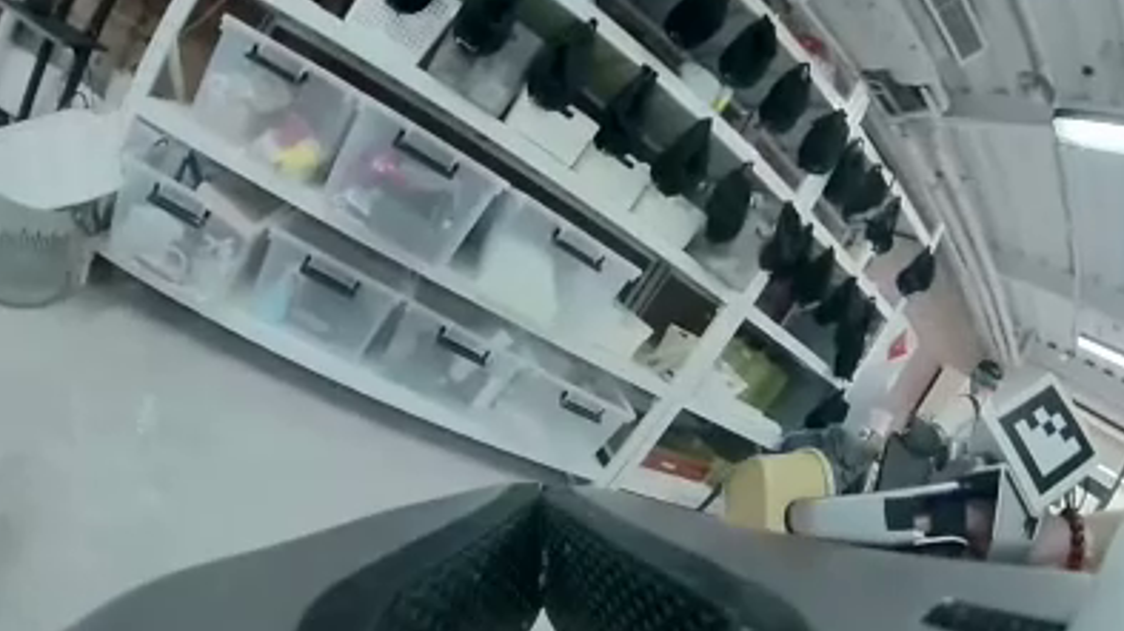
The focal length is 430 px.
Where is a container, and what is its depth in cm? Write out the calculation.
Position in the image: (412, 187)
Edges: (344, 145), (471, 227)
Span in pixels = √((471 - 344)² + (227 - 145)²) = 151 px
Physical span ≈ 37.8 cm
Distance = focal length · physical span / span in pixels = 430 · 37.8 / 151 = 107.6 cm
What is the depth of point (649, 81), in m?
1.153
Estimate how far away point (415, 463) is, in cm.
128.8
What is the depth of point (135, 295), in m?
1.076
